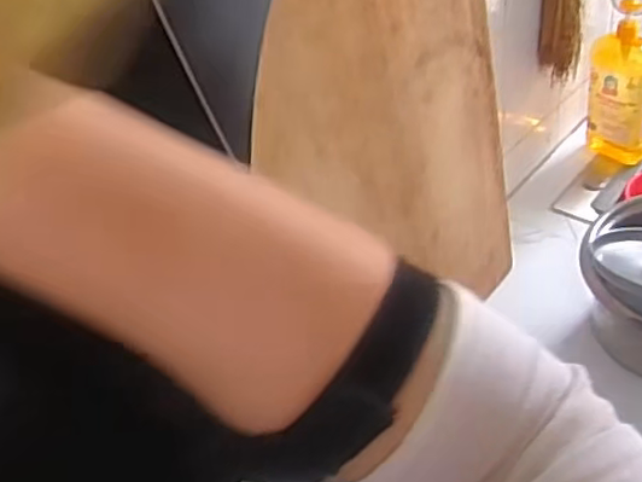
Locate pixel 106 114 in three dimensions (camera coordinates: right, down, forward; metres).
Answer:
(-0.057, -0.034, 0.237)

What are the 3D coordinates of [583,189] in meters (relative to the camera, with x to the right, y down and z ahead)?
(0.474, -0.097, 1.375)

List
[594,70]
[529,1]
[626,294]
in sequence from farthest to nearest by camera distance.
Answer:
[594,70], [529,1], [626,294]

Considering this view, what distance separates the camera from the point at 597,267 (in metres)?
0.986

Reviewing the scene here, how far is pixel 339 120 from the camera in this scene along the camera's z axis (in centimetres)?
82.6

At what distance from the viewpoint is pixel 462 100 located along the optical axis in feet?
3.260

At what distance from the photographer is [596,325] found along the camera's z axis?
1047 millimetres

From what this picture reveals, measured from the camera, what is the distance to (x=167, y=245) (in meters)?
0.240

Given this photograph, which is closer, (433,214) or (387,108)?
(387,108)

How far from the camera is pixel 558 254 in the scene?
4.190ft

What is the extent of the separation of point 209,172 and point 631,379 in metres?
0.915

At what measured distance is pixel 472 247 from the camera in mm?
1075

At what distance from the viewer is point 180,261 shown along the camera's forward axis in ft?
0.789

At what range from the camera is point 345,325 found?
0.800ft

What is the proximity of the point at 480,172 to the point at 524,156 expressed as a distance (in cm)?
35.5

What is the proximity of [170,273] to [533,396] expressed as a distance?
0.119 metres

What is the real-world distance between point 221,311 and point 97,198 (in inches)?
1.79

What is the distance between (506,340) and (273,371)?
0.252ft

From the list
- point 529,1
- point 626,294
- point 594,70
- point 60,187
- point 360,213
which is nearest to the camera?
point 60,187

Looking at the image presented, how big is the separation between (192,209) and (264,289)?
3.1 cm

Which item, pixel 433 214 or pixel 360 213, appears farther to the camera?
pixel 433 214

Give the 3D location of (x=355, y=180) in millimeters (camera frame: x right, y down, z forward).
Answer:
(38, -65, 859)

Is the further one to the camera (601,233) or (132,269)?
(601,233)
